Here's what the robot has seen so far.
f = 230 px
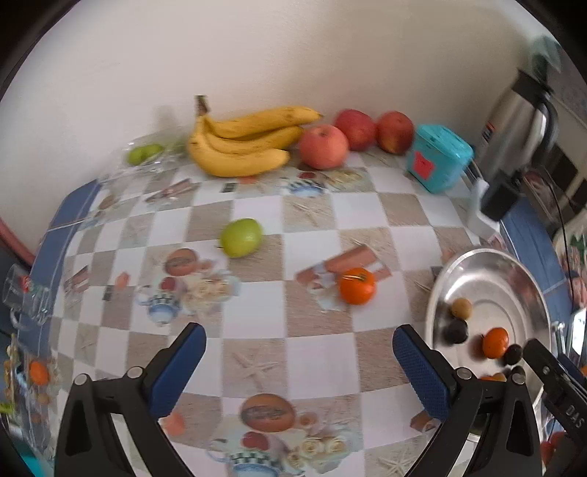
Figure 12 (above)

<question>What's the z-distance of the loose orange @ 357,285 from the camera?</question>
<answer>20.1 cm.</answer>
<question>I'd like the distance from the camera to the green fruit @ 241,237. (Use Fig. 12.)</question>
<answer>23.2 cm.</answer>
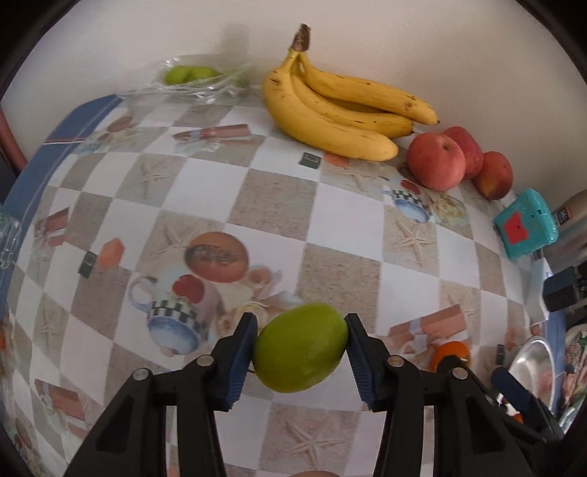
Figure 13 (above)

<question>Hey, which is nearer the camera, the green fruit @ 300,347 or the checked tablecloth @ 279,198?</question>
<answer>The green fruit.</answer>
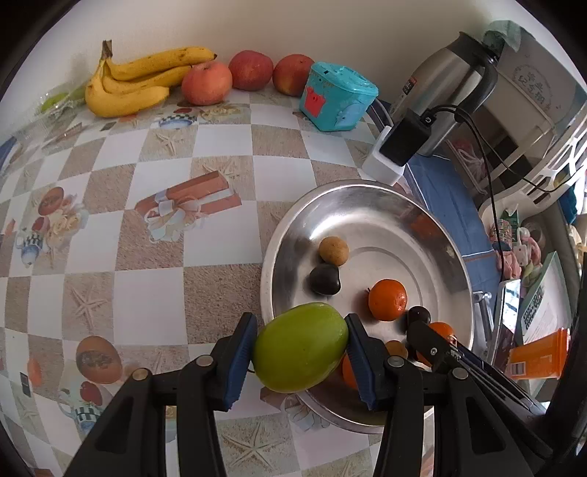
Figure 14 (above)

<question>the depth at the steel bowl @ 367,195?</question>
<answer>21.4 cm.</answer>
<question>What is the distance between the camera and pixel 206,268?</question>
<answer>17.1 cm.</answer>
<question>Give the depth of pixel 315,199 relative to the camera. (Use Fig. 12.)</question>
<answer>29.2 cm.</answer>
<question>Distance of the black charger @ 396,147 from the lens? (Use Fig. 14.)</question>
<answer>22.8 cm.</answer>
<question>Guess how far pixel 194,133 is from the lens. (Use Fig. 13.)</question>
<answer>21.5 cm.</answer>
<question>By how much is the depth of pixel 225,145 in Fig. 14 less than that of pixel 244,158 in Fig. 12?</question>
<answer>8.1 cm.</answer>
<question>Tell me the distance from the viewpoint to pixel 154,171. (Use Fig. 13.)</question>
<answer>18.4 cm.</answer>
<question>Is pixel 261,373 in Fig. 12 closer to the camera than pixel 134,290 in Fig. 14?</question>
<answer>No.</answer>
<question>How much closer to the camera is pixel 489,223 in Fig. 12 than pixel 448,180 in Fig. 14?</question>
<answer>10.9 cm.</answer>
